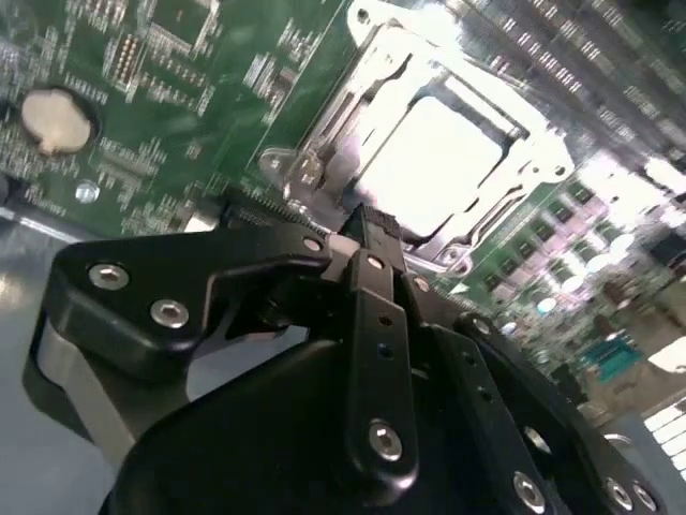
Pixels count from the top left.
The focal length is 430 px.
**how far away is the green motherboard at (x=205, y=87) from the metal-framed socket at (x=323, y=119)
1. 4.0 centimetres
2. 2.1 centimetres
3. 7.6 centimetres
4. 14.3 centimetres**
1. 4.0 centimetres

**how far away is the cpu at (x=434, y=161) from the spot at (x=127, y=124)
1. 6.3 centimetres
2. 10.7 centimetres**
2. 10.7 centimetres

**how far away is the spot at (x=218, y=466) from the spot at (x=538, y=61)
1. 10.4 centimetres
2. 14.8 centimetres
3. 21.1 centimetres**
2. 14.8 centimetres

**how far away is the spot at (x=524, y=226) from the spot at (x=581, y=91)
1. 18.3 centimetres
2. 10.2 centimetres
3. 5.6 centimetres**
3. 5.6 centimetres

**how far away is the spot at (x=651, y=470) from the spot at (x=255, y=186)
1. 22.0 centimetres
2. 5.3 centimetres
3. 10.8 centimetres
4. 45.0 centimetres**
1. 22.0 centimetres

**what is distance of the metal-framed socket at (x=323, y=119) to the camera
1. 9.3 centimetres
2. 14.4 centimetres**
2. 14.4 centimetres

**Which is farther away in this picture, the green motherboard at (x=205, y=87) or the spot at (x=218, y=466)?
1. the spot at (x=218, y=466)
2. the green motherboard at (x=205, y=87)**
2. the green motherboard at (x=205, y=87)

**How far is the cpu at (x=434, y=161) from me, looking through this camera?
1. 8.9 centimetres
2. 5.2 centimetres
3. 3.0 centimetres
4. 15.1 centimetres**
4. 15.1 centimetres

